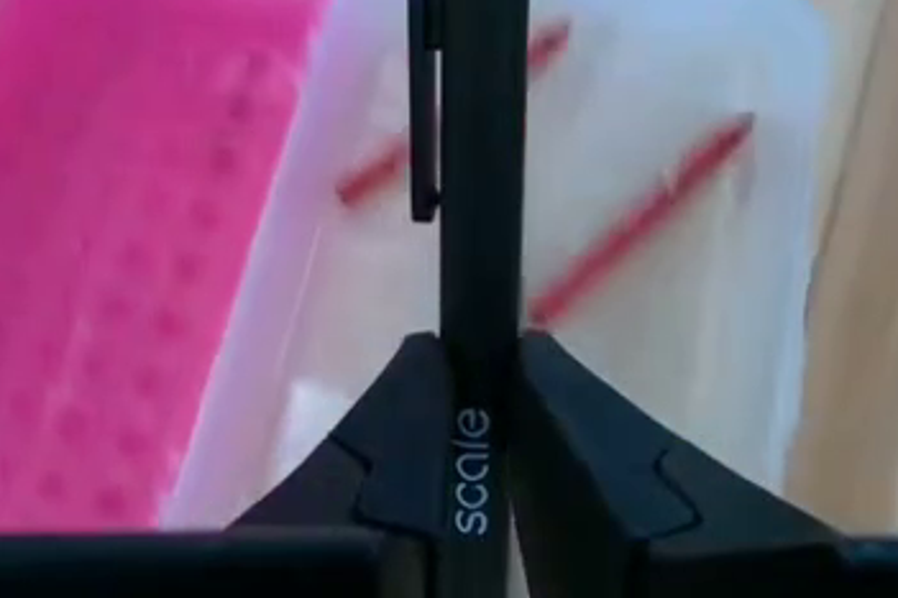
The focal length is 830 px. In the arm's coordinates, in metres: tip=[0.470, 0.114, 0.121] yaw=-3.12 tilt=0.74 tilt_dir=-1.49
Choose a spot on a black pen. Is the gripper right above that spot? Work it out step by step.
Black pen: pixel (479, 149)
Where the gripper would land: (486, 377)
Gap right in the image: about -0.001 m
Gap up in the image: about 0.021 m
Image right, in the arm's axes = (cos(yaw), sin(yaw)) = (cos(-3.12), sin(-3.12)) = (-1.000, -0.022)
Image up, in the arm's axes = (-sin(yaw), cos(yaw)) = (0.022, -1.000)
Move = gap right * image right + gap up * image up = -0.001 * (-1.000, -0.022) + 0.021 * (0.022, -1.000) = (0.001, -0.021) m
Target = tip + move = (0.470, 0.114) + (0.001, -0.021) = (0.471, 0.093) m
Distance to move = sqrt(0.001^2 + (-0.021)^2) = 0.021 m
Lined up (within 0.02 m)? 0.021 >= 0.02, so no
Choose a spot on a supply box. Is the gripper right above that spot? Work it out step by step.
Supply box: pixel (661, 123)
Where the gripper would land: (486, 377)
Gap right in the image: about 0.057 m
Gap up in the image: about 0.100 m
Image right, in the arm's axes = (cos(yaw), sin(yaw)) = (cos(-3.12), sin(-3.12)) = (-1.000, -0.022)
Image up, in the arm's axes = (-sin(yaw), cos(yaw)) = (0.022, -1.000)
Move = gap right * image right + gap up * image up = 0.057 * (-1.000, -0.022) + 0.100 * (0.022, -1.000) = (-0.055, -0.101) m
Target = tip + move = (0.470, 0.114) + (-0.055, -0.101) = (0.415, 0.013) m
Distance to move = sqrt((-0.055)^2 + (-0.101)^2) = 0.115 m
Lined up (within 0.02 m)? 0.115 >= 0.02, so no
